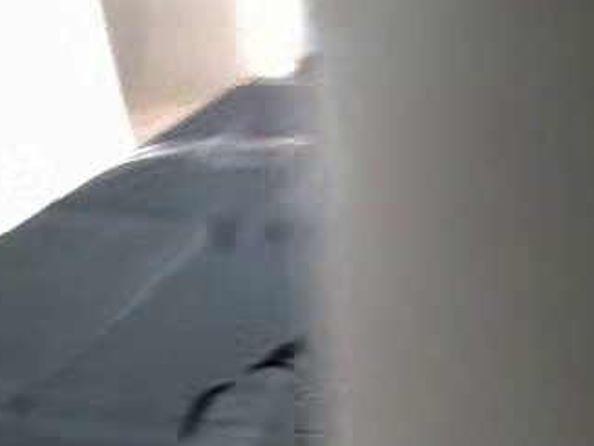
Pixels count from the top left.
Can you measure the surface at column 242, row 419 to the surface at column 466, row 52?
5.2 cm
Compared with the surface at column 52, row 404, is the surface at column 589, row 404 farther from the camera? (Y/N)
N
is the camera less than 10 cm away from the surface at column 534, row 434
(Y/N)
Y
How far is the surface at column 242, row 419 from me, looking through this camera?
8.4 cm
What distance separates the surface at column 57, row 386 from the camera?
35.6 cm
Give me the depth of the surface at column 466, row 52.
4.9 cm
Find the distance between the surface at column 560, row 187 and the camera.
4.8 cm
